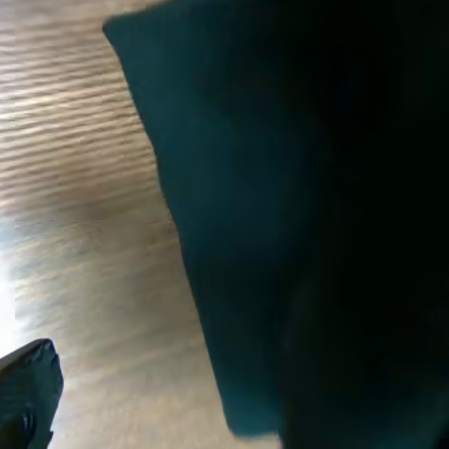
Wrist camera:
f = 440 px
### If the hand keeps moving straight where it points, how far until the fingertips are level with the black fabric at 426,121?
The along-axis distance from the fingertips to the black fabric at 426,121 works out to 5.5 centimetres.

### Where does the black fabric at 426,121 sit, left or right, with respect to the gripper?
In this image, the black fabric at 426,121 sits on the gripper's right.

